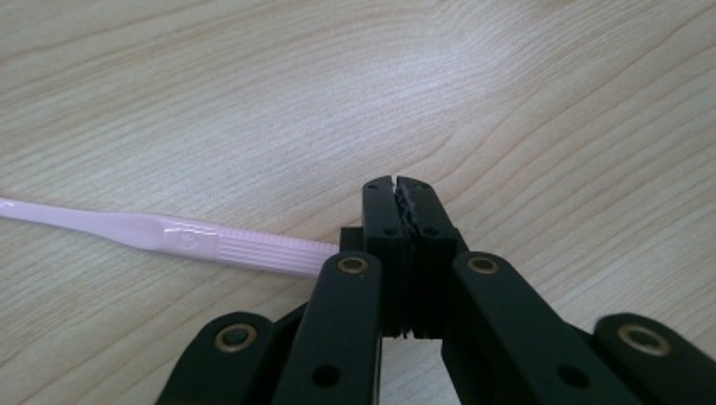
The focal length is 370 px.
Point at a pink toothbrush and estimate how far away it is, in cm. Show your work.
Location: (259, 250)
Opposite edges: (164, 252), (170, 217)
Apparent size = sqrt((170 - 164)^2 + (252 - 217)^2) = 36 px
True size ≈ 1.2 cm
Depth = focal length * true size / apparent size = 370 * 1.2 / 36 = 12.3 cm
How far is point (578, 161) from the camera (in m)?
0.146
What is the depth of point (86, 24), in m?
0.125
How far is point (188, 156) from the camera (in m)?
0.126
